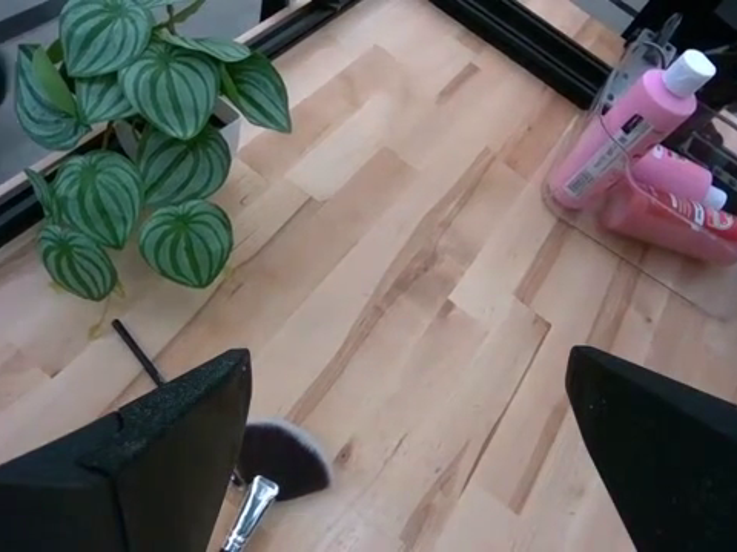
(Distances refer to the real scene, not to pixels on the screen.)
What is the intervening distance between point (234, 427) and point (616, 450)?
71 mm

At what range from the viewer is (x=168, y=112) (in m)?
0.289

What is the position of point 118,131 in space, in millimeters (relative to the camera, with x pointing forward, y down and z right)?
(315, -93, -159)

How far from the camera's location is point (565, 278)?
18.07 inches

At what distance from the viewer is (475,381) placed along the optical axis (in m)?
0.389

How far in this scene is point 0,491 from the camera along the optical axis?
4.4 centimetres

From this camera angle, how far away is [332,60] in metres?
0.505

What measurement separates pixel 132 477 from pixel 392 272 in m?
0.355

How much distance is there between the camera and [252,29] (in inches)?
18.49

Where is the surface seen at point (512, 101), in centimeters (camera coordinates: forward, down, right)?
(54.9, -19.2, 15.8)

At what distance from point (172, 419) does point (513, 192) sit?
0.462 m

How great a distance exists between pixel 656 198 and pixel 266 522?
1.400 ft

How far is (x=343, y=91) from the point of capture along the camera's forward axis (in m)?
0.490

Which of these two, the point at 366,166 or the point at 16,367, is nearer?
the point at 16,367

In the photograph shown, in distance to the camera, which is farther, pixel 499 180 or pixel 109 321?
pixel 499 180

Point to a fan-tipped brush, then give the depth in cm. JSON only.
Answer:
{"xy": [277, 463], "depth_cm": 31.5}

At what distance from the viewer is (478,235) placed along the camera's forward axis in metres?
0.455

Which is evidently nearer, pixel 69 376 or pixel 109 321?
pixel 69 376
